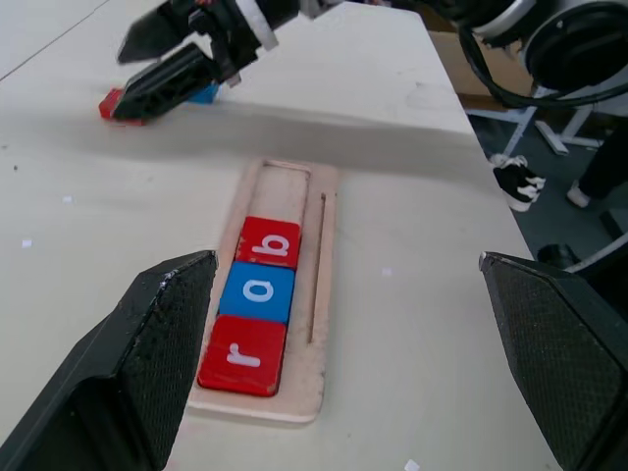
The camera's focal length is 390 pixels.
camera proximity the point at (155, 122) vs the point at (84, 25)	point at (155, 122)
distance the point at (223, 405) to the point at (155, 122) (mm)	209
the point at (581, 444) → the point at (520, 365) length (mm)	20
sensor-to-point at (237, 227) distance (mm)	215
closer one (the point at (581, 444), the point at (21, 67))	point at (581, 444)
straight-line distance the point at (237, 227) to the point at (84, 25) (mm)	305
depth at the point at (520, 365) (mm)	84
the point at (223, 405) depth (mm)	151
